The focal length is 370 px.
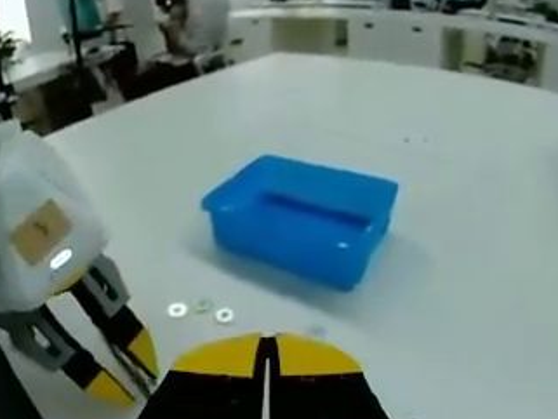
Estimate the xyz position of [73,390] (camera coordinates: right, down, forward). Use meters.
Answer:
(-0.155, 0.148, 0.231)

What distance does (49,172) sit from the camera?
13.5cm

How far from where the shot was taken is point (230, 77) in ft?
3.216

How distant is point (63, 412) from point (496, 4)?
18.596ft

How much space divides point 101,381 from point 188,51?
2.374m

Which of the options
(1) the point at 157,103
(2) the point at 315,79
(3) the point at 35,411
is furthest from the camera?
(2) the point at 315,79

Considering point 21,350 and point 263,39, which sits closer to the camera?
point 21,350

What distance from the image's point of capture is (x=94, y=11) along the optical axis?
1.516 m

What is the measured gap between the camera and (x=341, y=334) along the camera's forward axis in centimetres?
27.9

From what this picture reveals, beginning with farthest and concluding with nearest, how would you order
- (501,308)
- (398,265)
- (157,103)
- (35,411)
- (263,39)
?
(263,39) > (157,103) > (398,265) > (501,308) > (35,411)

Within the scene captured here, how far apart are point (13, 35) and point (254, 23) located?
2.286 meters

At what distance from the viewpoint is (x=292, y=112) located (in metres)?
0.701

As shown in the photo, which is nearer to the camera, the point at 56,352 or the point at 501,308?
the point at 56,352

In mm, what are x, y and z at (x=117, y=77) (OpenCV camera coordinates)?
(-1133, -899, 2274)

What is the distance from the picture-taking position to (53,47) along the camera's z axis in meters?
3.548

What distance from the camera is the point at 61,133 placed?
71.4 centimetres

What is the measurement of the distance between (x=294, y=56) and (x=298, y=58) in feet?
0.108

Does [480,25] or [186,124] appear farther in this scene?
[480,25]

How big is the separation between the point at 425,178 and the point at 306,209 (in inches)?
6.87

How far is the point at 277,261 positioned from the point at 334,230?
78 millimetres

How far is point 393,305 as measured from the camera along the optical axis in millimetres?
298

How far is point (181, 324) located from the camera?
11.57 inches

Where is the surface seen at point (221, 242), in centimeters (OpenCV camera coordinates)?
(-5.8, 3.4, 37.3)
